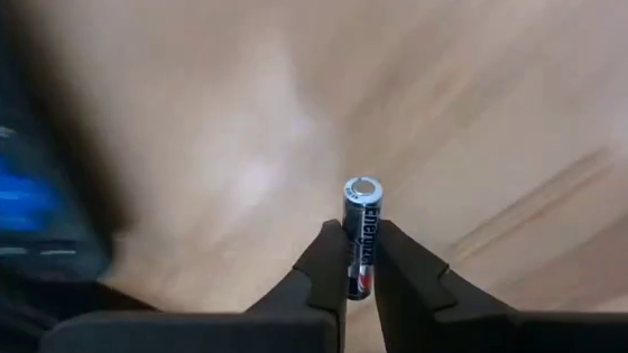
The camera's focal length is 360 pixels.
Query: What's the range from the camera to the spot at (444, 275)?
(a) 2.8 inches
(b) 5.7 inches
(c) 4.0 inches
Result: (a) 2.8 inches
Query: the camera and the spot at (211, 50) more than 2 inches apart?
(a) Yes
(b) No
Result: (a) Yes
Query: What's the distance from my viewpoint to the spot at (100, 89)?
(a) 6.1 inches
(b) 4.1 inches
Result: (b) 4.1 inches
Query: Nearer to camera: the spot at (105, 217), or the spot at (160, 65)?
(a) the spot at (160, 65)
(b) the spot at (105, 217)
Result: (a) the spot at (160, 65)
Query: how far between the spot at (605, 288) and the spot at (160, 65)
(a) 16.0 inches
(b) 10.4 inches
(c) 24.7 inches
(d) 6.7 inches
Result: (d) 6.7 inches
Query: At what distance from the camera does the spot at (59, 240) appear?
(a) 2.7 inches
(b) 1.5 inches
(c) 9.2 inches
(d) 5.0 inches
Result: (d) 5.0 inches
